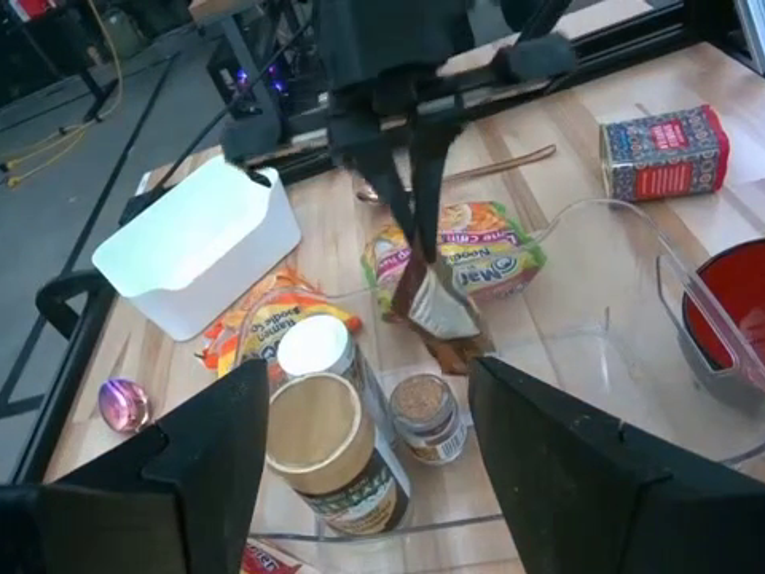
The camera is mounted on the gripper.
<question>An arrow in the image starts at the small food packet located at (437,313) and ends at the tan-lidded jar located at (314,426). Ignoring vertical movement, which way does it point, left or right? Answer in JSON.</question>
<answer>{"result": "left"}</answer>
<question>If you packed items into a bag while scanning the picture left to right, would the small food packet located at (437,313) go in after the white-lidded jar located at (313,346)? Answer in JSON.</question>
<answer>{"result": "yes"}</answer>
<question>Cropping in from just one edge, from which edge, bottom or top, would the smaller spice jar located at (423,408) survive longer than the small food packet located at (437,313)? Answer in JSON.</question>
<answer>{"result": "top"}</answer>
